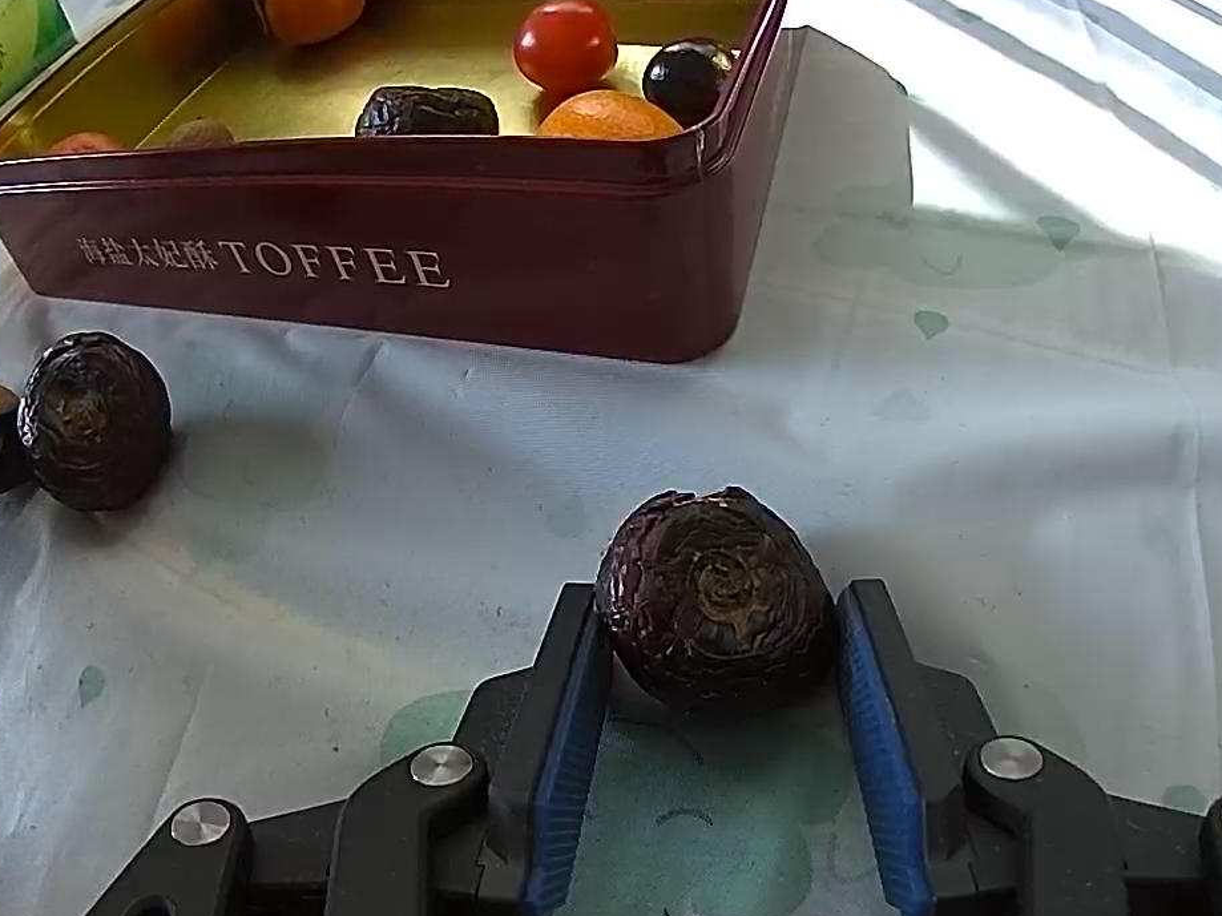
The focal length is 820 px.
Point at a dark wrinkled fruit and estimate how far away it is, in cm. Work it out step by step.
Position in the image: (713, 604)
Endpoints: (653, 498), (772, 707)
Span in pixels = sqrt((772 - 653)^2 + (707 - 498)^2) = 241 px
True span: about 3.4 cm
Depth = focal length * true span / span in pixels = 820 * 3.4 / 241 = 11.6 cm
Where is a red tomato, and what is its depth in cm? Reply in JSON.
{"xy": [565, 47], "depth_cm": 21.9}
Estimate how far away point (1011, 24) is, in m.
0.271
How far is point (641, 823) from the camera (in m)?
0.108
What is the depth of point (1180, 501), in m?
0.140
